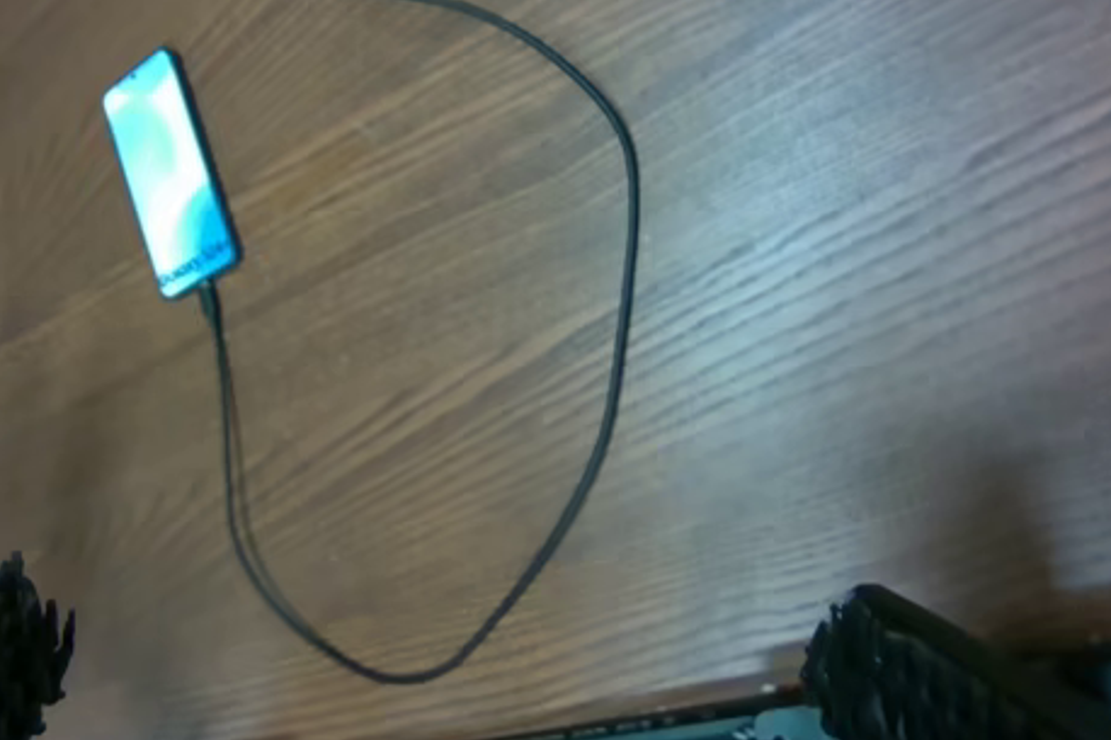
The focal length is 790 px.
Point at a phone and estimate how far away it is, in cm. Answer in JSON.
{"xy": [149, 105], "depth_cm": 53.6}
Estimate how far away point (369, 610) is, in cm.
48.4
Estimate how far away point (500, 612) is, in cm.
44.1
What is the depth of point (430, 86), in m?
0.44
